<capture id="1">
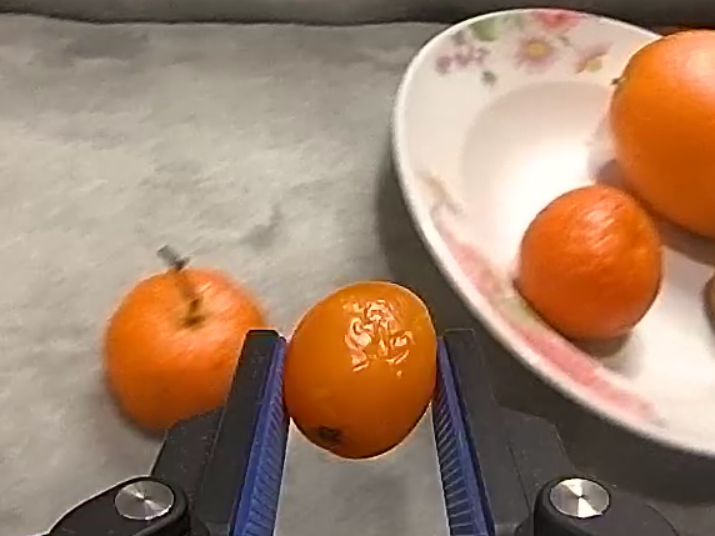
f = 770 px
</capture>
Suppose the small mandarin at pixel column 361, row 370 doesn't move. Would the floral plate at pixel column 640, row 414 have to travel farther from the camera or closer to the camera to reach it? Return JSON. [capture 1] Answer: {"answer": "closer"}
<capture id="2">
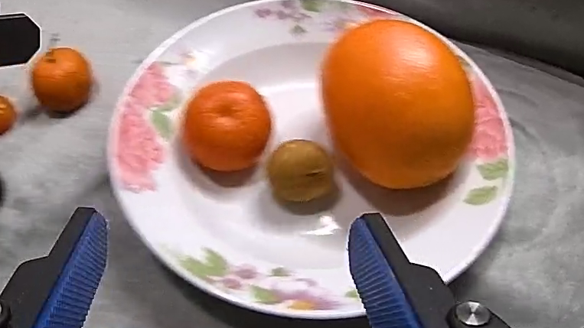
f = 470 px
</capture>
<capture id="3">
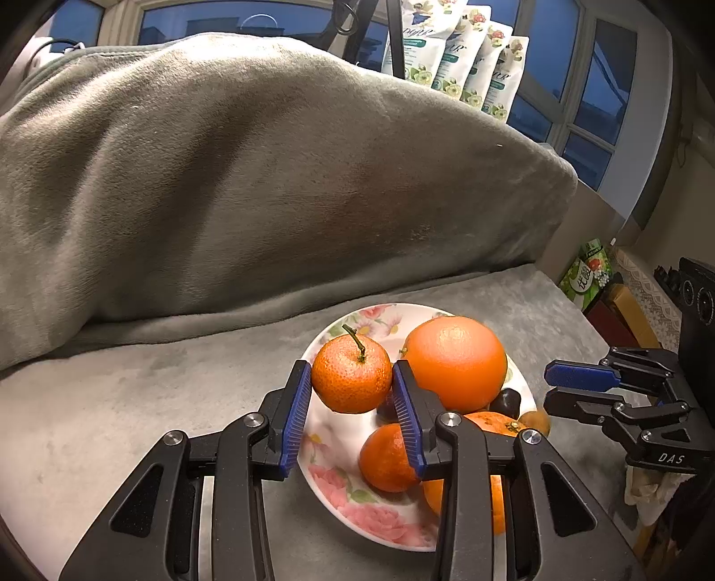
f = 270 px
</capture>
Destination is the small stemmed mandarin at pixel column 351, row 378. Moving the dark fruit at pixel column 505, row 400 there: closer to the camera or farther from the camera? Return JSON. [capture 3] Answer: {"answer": "closer"}
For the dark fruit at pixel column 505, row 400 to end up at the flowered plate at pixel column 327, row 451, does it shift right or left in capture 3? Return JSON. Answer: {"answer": "left"}
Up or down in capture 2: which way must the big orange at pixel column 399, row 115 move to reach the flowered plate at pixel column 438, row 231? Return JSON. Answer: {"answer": "down"}
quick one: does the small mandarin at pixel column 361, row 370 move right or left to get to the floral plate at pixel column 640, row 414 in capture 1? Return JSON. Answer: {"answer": "right"}
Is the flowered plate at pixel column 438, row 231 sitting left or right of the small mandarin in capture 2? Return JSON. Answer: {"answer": "right"}
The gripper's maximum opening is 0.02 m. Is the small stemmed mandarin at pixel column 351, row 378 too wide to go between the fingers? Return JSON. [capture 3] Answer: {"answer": true}
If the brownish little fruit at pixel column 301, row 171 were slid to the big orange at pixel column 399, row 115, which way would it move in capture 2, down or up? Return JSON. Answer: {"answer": "up"}
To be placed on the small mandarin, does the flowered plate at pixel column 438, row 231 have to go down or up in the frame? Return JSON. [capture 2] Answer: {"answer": "up"}
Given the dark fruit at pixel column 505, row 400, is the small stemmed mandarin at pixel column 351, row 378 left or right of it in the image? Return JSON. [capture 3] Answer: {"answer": "left"}
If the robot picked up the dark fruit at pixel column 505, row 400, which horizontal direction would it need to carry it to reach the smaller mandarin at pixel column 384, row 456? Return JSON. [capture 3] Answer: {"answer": "left"}
